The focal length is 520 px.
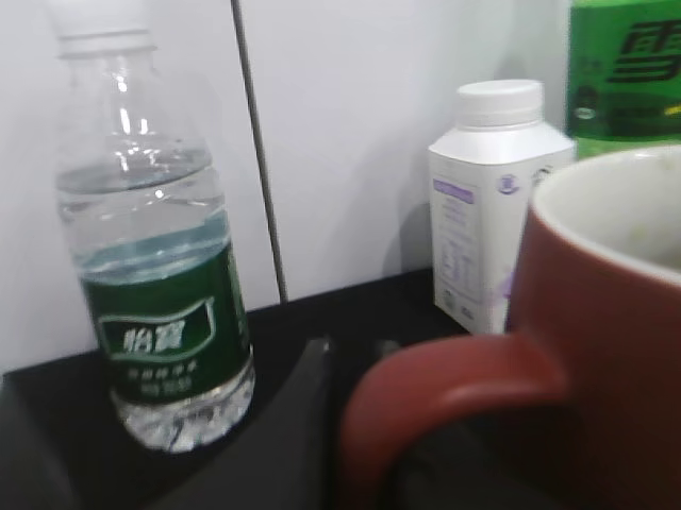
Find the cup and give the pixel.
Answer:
(608, 352)

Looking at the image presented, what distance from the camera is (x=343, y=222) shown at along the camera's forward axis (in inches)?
12.07

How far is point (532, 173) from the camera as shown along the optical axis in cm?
22.9

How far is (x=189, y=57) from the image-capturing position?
258 millimetres

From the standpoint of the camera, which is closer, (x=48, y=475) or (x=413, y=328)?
(x=48, y=475)

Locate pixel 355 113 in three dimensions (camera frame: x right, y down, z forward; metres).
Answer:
(0.008, -0.069, 0.291)

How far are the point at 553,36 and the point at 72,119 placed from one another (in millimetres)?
268

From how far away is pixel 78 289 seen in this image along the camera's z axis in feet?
0.887

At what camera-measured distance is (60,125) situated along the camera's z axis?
9.77 inches

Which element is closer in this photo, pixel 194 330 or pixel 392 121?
pixel 194 330

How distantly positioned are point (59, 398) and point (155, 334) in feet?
0.310

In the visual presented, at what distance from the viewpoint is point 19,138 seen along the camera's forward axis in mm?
244

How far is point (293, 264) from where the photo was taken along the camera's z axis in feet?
0.996

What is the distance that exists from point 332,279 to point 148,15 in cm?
16.9

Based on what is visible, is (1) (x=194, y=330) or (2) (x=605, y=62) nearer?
(1) (x=194, y=330)

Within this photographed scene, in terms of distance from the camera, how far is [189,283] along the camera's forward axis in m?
0.189

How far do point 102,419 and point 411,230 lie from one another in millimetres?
193

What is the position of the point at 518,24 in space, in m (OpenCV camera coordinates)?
(0.103, -0.123, 0.306)
